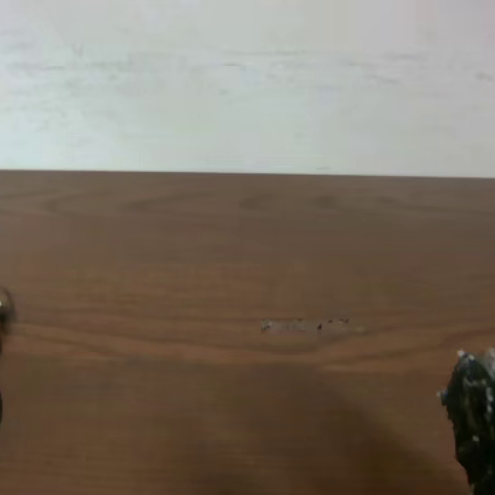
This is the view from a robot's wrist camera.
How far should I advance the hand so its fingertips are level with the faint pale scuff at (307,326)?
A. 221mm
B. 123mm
A
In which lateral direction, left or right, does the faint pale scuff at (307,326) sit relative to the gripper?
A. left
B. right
B
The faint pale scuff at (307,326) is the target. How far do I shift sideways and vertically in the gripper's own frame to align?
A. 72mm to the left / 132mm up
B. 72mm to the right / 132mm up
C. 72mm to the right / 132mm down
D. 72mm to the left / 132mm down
C
